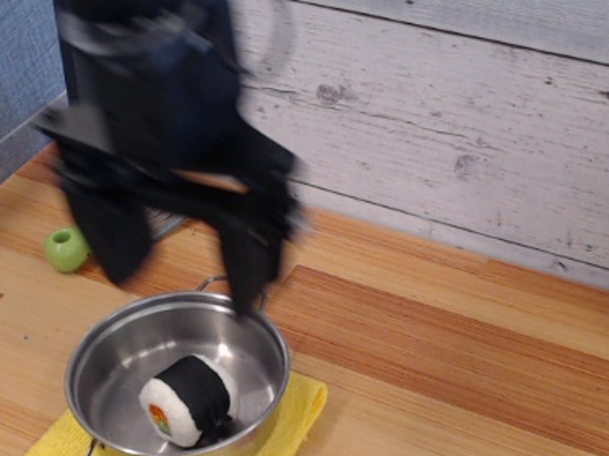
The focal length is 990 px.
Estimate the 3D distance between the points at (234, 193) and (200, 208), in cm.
1.9
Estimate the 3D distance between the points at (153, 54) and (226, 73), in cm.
4.4
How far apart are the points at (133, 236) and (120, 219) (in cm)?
1.2
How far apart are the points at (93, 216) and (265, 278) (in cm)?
6.5
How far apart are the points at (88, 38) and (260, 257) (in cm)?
8.9
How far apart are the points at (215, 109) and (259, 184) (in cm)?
3.1
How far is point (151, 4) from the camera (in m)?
0.28
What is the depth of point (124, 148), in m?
0.32
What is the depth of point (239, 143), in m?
0.32
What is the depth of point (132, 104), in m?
0.30
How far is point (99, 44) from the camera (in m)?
0.28
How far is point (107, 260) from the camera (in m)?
0.37
